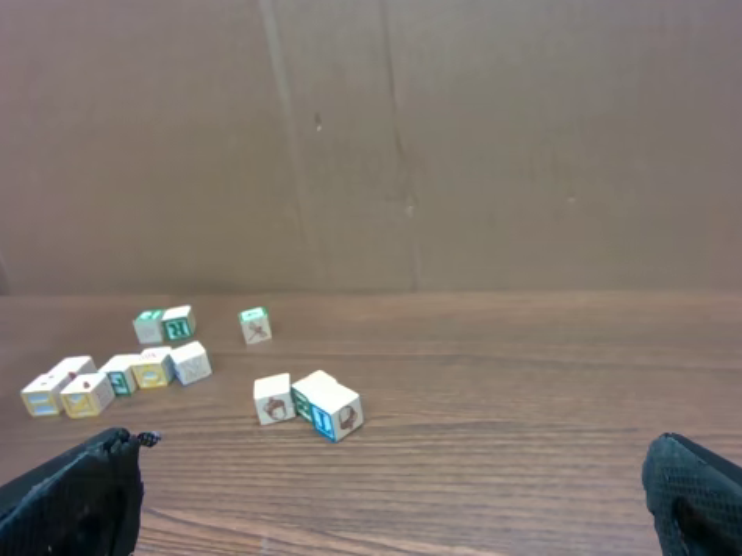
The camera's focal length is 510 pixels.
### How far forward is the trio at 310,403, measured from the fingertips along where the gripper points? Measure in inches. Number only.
10.4

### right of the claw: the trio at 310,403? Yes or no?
No.

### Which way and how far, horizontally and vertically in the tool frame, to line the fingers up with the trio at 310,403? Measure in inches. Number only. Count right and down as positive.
-3.2, 7.9

